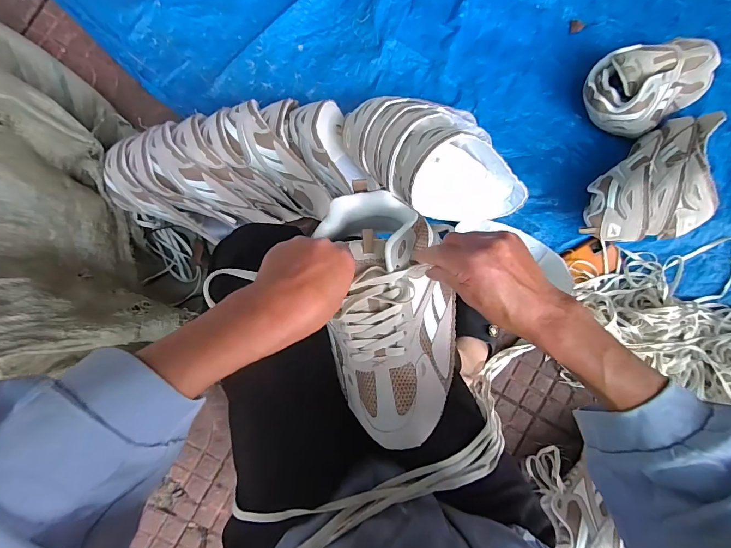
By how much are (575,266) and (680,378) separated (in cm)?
27.0

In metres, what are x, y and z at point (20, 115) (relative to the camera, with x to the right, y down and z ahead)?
(-0.499, -0.232, 0.561)

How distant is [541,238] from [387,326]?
0.52 m

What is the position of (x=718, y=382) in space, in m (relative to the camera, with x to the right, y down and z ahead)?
(0.643, 0.197, 0.648)

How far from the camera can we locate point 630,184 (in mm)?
588

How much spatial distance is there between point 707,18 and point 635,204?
0.50m

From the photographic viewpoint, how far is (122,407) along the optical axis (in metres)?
0.20

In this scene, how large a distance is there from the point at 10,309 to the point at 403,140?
0.58m

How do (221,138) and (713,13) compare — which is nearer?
(221,138)

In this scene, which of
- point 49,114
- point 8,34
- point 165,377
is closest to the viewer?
point 165,377

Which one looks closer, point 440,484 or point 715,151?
point 440,484

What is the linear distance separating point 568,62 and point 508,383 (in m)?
0.68

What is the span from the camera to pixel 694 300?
70.4cm

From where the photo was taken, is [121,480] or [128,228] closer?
[121,480]

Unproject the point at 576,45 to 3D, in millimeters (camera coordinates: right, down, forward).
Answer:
(444, -481, 746)

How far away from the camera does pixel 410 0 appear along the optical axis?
760mm

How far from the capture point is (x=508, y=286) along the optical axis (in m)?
0.27

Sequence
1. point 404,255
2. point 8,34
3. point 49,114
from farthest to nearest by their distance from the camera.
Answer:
point 8,34 → point 49,114 → point 404,255

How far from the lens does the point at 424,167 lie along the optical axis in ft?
2.19

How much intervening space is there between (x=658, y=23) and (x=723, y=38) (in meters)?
0.14

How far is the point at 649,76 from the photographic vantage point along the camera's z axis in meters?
0.63

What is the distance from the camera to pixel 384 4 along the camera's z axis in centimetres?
75.2

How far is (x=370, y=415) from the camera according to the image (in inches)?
13.99
